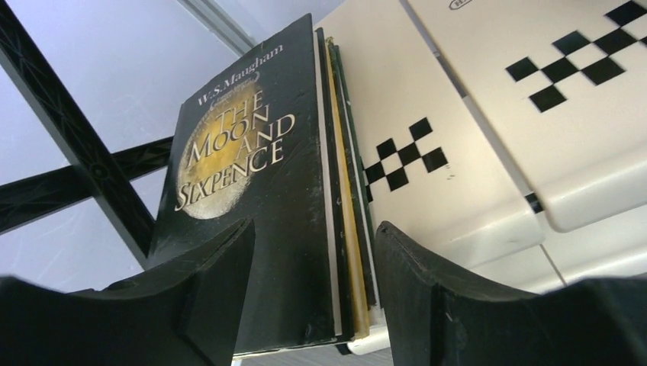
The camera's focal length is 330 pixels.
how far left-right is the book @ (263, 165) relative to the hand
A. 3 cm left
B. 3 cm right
A
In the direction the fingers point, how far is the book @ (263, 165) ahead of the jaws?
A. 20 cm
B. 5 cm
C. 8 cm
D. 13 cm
B
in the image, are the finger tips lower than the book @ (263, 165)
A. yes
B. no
A
